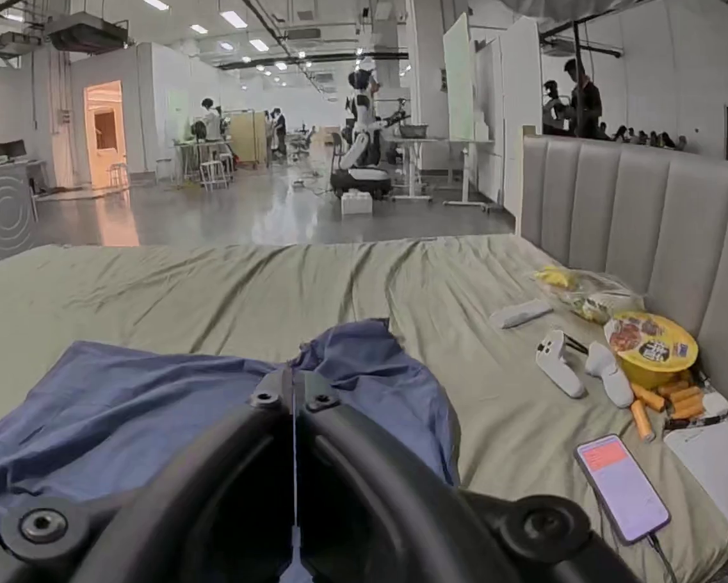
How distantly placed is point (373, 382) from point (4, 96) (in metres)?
8.611

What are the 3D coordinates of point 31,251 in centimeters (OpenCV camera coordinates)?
(-133.8, -9.6, 105.0)

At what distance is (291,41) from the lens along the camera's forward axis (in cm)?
647.0

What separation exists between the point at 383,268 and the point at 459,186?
4304 mm

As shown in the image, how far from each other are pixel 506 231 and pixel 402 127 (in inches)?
73.23

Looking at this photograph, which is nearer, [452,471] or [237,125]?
[452,471]

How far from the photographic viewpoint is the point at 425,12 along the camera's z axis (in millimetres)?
4828

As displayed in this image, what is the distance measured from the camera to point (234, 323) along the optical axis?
707mm

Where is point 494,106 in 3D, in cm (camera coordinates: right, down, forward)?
(145.6, -185.4, 337.0)

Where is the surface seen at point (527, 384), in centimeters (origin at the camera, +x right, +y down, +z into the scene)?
(26.4, 15.5, 55.2)

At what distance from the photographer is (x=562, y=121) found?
3981 mm

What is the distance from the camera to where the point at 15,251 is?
1.894 meters

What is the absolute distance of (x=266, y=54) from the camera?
643.0 centimetres

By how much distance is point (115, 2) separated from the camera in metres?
4.515

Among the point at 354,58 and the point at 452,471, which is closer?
the point at 452,471

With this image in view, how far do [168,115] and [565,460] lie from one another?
7958 mm

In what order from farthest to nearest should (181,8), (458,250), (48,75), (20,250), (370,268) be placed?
(181,8), (48,75), (20,250), (458,250), (370,268)

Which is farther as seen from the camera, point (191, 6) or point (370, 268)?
point (191, 6)

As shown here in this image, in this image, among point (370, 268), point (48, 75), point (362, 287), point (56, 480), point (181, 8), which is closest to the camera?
point (56, 480)

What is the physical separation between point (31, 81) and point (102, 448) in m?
8.730

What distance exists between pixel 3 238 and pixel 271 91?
628.4cm

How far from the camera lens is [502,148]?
3333 millimetres

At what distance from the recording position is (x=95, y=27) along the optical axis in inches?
160.53
